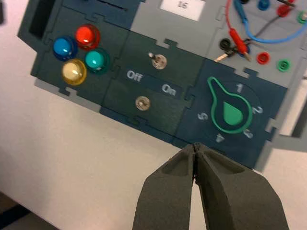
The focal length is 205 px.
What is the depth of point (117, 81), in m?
0.254
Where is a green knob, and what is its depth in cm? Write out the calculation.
Pixel: (230, 111)
Opposite edges: (211, 106), (249, 102)
Span in the image = sqrt((249 - 211)^2 + (106 - 102)^2) = 38 px
True span ≈ 3.9 cm
Depth = focal length * true span / span in the image = 205 * 3.9 / 38 = 21.0 cm
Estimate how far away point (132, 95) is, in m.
0.252
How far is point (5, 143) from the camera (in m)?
0.376
